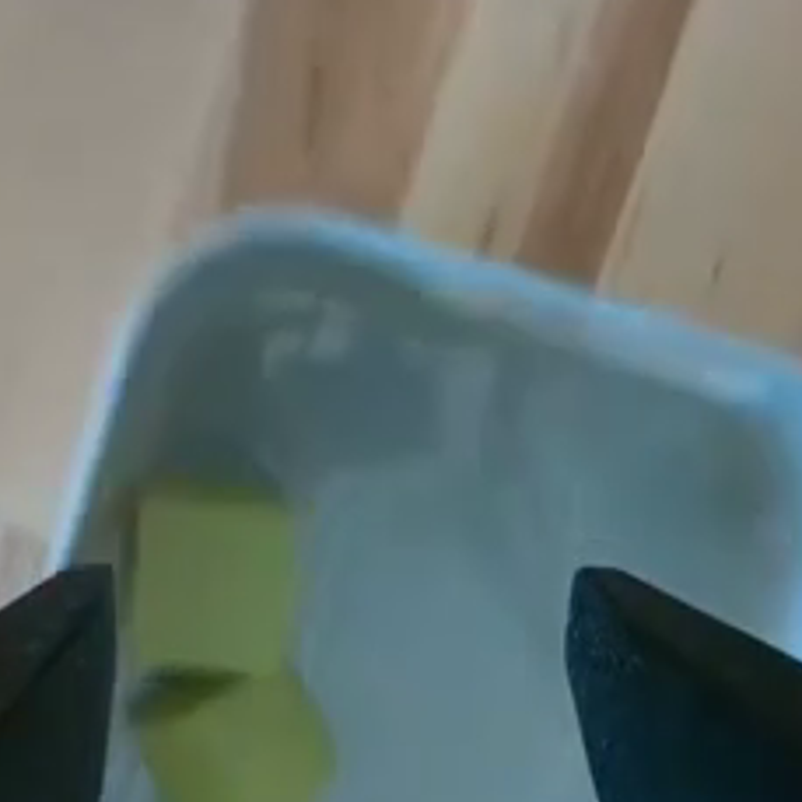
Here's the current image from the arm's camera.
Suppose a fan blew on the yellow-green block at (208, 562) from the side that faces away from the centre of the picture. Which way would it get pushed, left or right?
right
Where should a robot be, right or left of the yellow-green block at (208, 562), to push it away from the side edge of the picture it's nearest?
left
